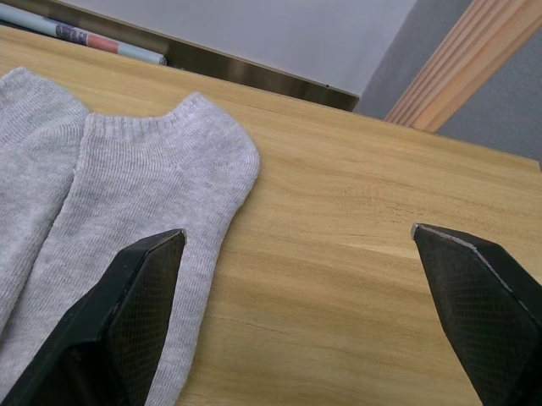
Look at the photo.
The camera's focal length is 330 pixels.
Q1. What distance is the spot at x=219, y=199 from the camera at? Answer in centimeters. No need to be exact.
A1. 19 cm

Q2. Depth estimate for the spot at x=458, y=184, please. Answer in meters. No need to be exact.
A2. 0.22 m

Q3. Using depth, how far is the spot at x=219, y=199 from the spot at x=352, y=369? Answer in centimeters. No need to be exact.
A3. 11 cm

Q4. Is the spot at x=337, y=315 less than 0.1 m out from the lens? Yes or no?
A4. no

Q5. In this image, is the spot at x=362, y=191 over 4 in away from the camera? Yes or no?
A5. yes

